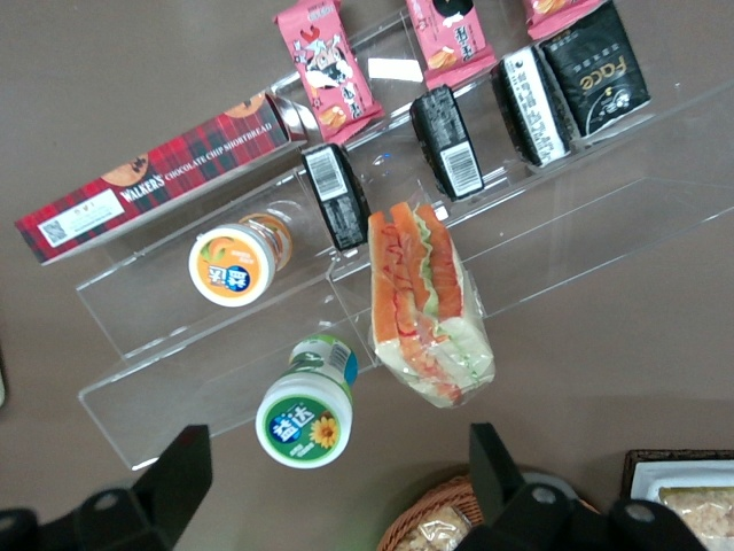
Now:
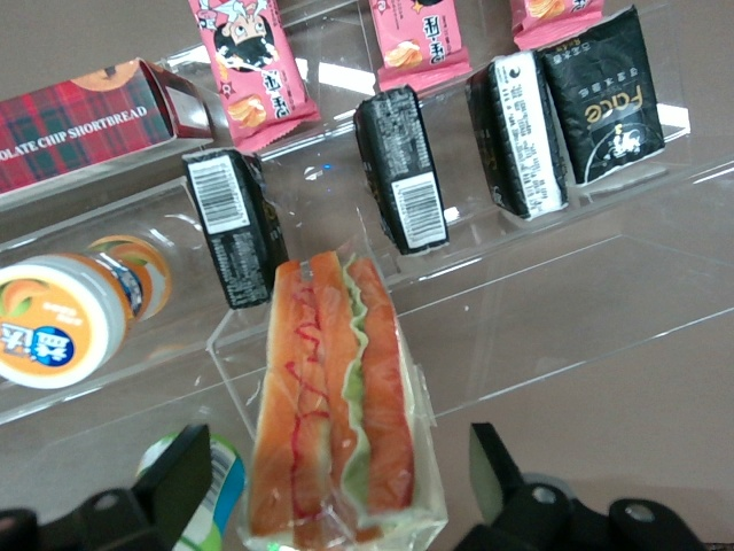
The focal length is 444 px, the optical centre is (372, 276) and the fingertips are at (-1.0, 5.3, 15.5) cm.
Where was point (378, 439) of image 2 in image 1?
[442, 292]
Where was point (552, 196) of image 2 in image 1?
[557, 147]
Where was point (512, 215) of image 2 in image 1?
[531, 165]
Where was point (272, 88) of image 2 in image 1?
[348, 98]
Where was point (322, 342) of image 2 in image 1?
[404, 254]
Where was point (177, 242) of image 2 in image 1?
[292, 216]
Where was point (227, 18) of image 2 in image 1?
[314, 53]
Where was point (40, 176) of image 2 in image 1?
[208, 178]
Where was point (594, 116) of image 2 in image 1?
[588, 84]
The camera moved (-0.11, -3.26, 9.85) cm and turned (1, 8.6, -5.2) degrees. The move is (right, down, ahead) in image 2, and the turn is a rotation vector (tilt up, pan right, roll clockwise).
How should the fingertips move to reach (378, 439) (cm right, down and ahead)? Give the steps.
Same point in image 1: (442, 292)
Lens distortion: small
With the camera's turn undone = (442, 292) rotated by (-1, -8.6, 5.2) degrees = (373, 303)
Disparity in y = 303 - 439 = -136 px
Pixels from centre = 303 - 276 = 27 px
Depth = (focal length * move down - pixels from centre * move ahead) / disparity = (444 * (-3.26) - 27 * 9.85) / (-136) = (-1447.44 - 265.95) / (-136) = -1713.39 / (-136) = 12.6 cm
Right of the camera = (x - centre x) * depth / focal length = (378 - 372) * 12.6 / 444 = 0.2 cm
Down from the camera = (y - centre y) * depth / focal length = (439 - 276) * 12.6 / 444 = 4.6 cm
From the fingertips = (right, down, depth) - fingertips = (0.2, 4.6, 12.6) - (-1.0, 5.3, 15.5) = (1.2, -0.7, -2.9) cm
Between the fingers? maybe
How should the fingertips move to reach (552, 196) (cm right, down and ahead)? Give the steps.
Same point in image 1: (557, 147)
Lens distortion: small
With the camera's turn undone = (557, 147) rotated by (-1, -8.6, 5.2) degrees = (492, 175)
Disparity in x = 492 - 552 = -60 px
Pixels from centre = 492 - 372 = 120 px
Depth = (focal length * move right - pixels from centre * move ahead) / disparity = (444 * (-0.11) - 120 * 9.85) / (-60) = (-48.84 - 1182) / (-60) = -1230.84 / (-60) = 20.5 cm
Right of the camera = (x - centre x) * depth / focal length = (552 - 372) * 20.5 / 444 = 8.3 cm
Down from the camera = (y - centre y) * depth / focal length = (196 - 276) * 20.5 / 444 = -3.7 cm
From the fingertips = (right, down, depth) - fingertips = (8.3, -3.7, 20.5) - (-1.0, 5.3, 15.5) = (9.3, -9.0, 5.0) cm
Between the fingers? no
